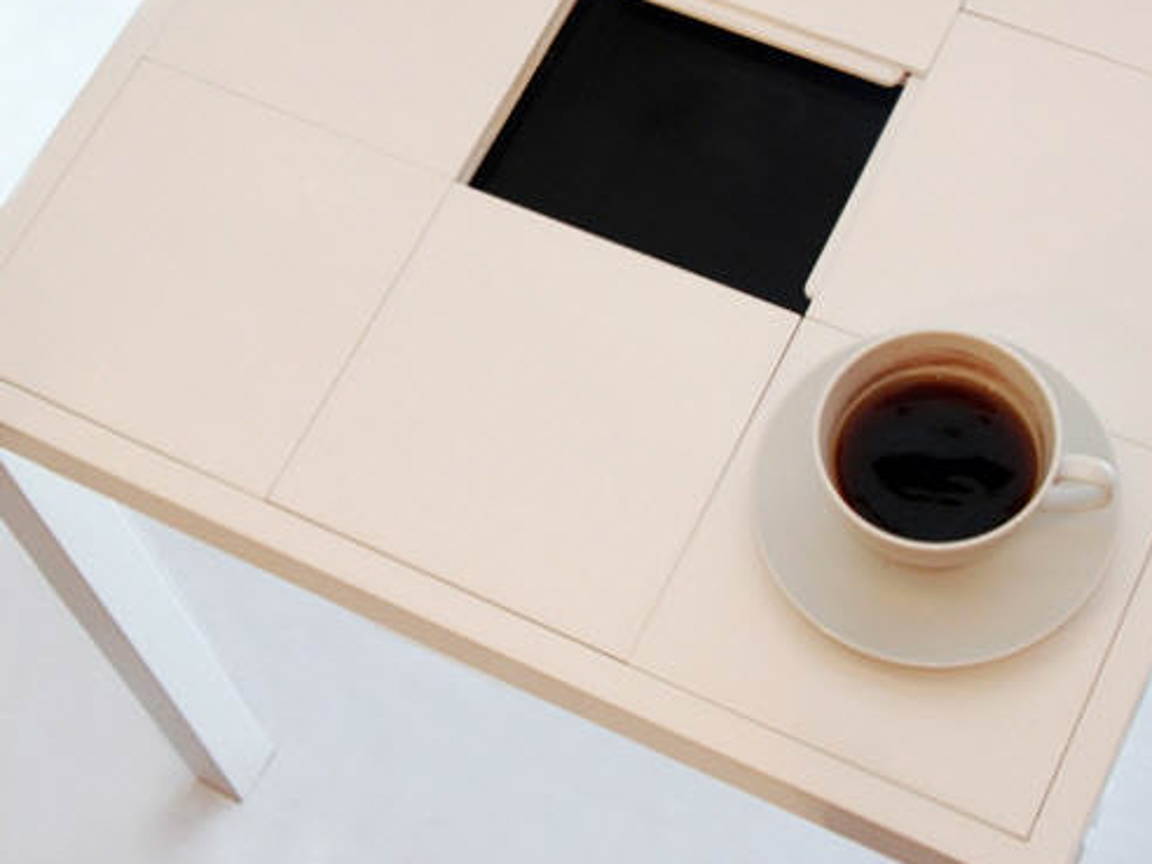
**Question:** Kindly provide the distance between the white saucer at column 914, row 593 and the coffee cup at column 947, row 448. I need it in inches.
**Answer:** 2.4 inches.

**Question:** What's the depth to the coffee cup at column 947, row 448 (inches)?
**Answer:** 44.9 inches.

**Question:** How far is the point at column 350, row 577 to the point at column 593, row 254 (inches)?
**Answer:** 7.0 inches.

